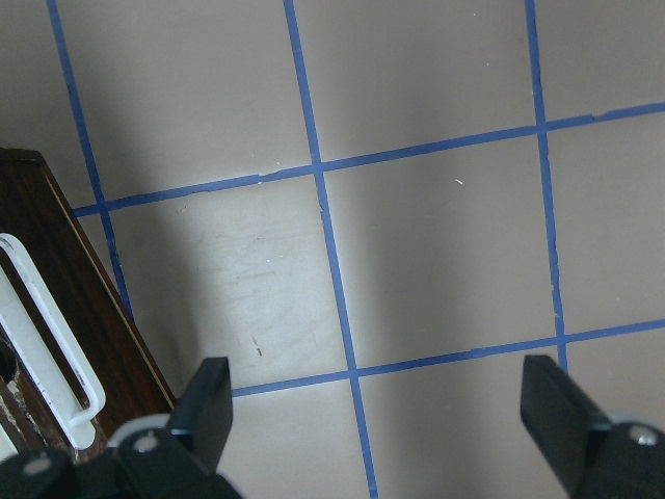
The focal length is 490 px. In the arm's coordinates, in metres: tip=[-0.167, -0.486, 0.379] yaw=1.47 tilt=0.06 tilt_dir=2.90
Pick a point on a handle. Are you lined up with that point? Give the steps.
Handle: at (75, 418)
Where the gripper would land: (356, 233)
Error right in the picture ≈ -0.227 m
Error up in the picture ≈ -0.127 m
Picture right, in the arm's axes = (cos(yaw), sin(yaw)) = (cos(1.47), sin(1.47)) = (0.101, 0.995)
Picture up, in the arm's axes = (-sin(yaw), cos(yaw)) = (-0.995, 0.101)
Move = error right · picture right + error up · picture up = -0.227 · (0.101, 0.995) + (-0.127) · (-0.995, 0.101) = (0.103, -0.239) m
Goal = tip + move = (-0.167, -0.486) + (0.103, -0.239) = (-0.064, -0.725) m
Length of the move = √(0.103² + (-0.239)²) = 0.260 m
Lined up (within 0.02 m)? 0.260 ≥ 0.02, so no
